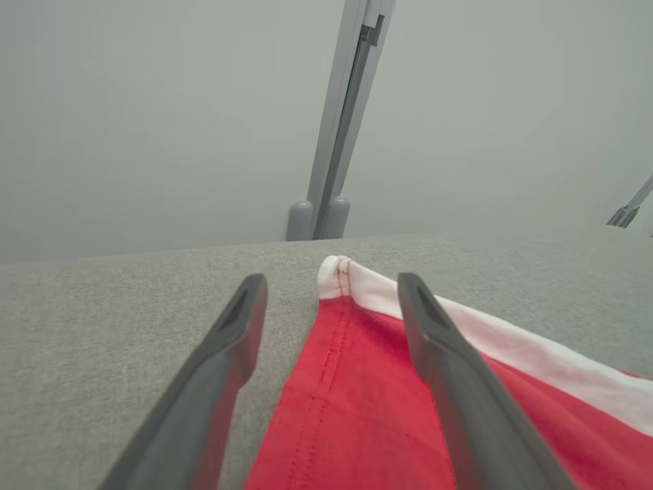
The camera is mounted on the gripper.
The grey metal post at 339,136 has a depth from the camera of 50.9 cm.
Of the point at 441,141 and the point at 92,195, the shallower in depth is the point at 92,195.
distance from the point at 19,232 to the grey metal post at 339,136 is roughly 43.7 cm
The depth of the point at 534,135 is 64.5 cm.
Of the two, the point at 384,397 and the point at 19,232, the one nearest the camera is the point at 384,397.
By my estimate, the point at 60,405 is 12.6 cm from the camera.
The camera sees the point at 208,207 at a depth of 49.1 cm.
